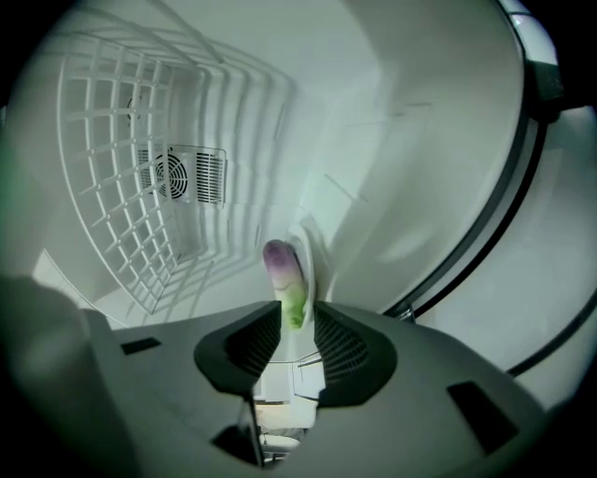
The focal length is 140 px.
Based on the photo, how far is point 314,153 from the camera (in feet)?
0.656

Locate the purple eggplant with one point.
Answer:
(283, 269)

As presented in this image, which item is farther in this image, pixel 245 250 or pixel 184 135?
pixel 245 250

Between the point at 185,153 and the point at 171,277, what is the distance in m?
0.234

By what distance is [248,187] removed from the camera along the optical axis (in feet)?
0.744

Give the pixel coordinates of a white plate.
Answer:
[311, 271]

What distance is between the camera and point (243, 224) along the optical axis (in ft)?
0.885

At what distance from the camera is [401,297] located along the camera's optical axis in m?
0.062

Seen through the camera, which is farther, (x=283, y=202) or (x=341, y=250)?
(x=283, y=202)

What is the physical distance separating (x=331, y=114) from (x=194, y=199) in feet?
0.878

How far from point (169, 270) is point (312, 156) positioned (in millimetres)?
339

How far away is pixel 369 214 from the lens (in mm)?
92

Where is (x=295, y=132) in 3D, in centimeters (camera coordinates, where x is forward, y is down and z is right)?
(18.0, -15.4, -0.4)

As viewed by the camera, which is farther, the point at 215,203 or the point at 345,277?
the point at 215,203

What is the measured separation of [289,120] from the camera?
0.169 m

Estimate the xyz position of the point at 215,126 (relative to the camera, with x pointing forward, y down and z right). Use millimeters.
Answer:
(160, -163, -121)

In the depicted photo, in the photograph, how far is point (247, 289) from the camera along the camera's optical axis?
0.264m

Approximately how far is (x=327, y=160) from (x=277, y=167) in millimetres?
83

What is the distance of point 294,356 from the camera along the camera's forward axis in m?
0.180
